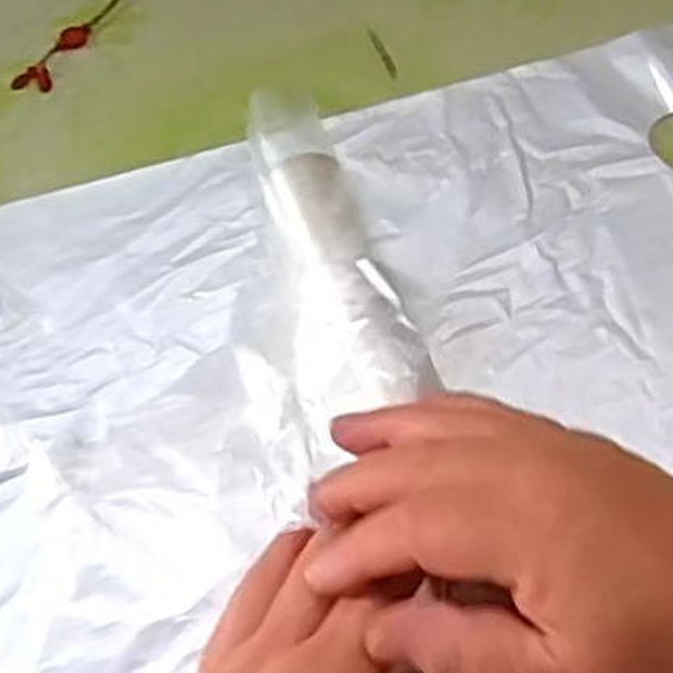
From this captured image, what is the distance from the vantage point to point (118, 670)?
0.390m

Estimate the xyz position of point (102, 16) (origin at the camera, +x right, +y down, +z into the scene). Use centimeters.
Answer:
(-12.7, -17.9, 57.0)

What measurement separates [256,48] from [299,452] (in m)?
0.275

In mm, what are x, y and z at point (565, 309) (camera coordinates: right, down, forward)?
(106, -13, 444)

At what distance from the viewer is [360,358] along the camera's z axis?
40.5cm

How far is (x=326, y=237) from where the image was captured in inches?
17.24

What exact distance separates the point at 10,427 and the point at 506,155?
0.262 m

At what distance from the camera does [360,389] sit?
1.298 ft

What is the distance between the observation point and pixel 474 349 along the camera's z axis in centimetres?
43.9

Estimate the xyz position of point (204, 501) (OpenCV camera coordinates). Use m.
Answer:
(-0.051, 0.067, 0.416)

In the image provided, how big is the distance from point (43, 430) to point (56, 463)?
17 mm

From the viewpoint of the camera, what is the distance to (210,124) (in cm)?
51.8

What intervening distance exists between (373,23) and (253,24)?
0.066 meters

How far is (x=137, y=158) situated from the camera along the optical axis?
1.689 feet

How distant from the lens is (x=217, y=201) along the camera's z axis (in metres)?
0.496

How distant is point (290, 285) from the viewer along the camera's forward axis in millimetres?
433
